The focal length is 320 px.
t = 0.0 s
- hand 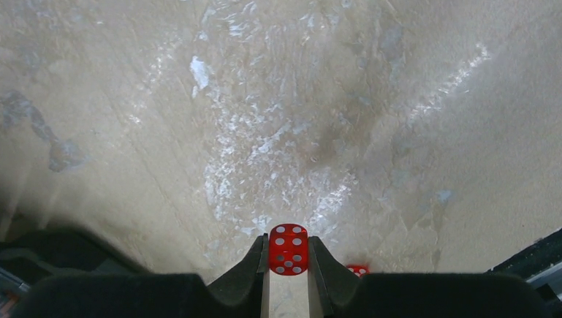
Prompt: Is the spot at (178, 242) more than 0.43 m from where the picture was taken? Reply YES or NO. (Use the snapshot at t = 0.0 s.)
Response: NO

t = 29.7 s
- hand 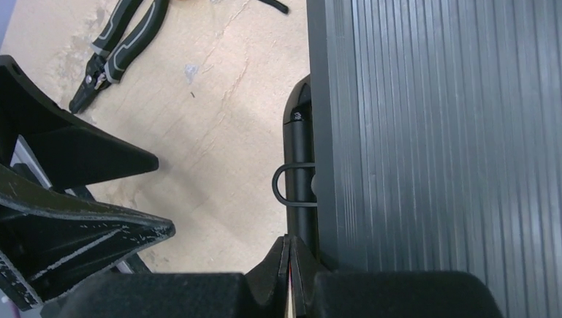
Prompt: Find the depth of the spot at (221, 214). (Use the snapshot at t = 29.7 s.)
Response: Roughly 0.27 m.

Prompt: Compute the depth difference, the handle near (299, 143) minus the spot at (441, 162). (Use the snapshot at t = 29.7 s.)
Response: 0.11 m.

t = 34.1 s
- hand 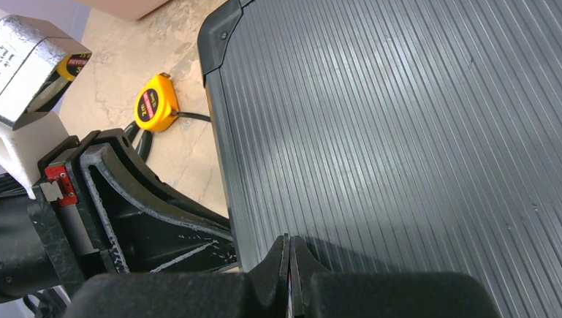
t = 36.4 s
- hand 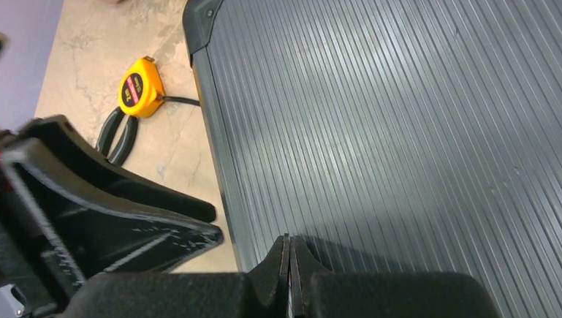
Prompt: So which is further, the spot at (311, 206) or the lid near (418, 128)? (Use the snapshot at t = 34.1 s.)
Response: That would be the spot at (311, 206).

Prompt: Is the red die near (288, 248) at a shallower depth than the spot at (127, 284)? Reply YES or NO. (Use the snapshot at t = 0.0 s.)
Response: NO

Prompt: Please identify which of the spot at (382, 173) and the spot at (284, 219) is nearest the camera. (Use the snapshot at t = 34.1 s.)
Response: The spot at (382, 173) sits closer.

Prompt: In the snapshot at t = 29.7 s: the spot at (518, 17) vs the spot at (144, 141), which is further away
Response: The spot at (144, 141), I'd say.

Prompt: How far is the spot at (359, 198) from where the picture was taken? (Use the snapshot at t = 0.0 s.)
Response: Depth: 0.18 m.

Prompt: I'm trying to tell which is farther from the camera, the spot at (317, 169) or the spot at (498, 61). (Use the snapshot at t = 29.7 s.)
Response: My answer is the spot at (317, 169).

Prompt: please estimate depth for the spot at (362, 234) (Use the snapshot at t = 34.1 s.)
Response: Estimated at 0.14 m.

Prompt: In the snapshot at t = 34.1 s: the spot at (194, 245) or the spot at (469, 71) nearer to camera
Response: The closer one is the spot at (469, 71).

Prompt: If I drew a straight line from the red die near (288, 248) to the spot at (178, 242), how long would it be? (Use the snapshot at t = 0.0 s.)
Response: Looks like 0.11 m.

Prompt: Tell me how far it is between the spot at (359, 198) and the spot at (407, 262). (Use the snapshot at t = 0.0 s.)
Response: They're about 0.06 m apart.

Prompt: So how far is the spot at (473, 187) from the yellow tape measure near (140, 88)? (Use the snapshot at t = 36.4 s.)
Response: Somewhere around 0.35 m.

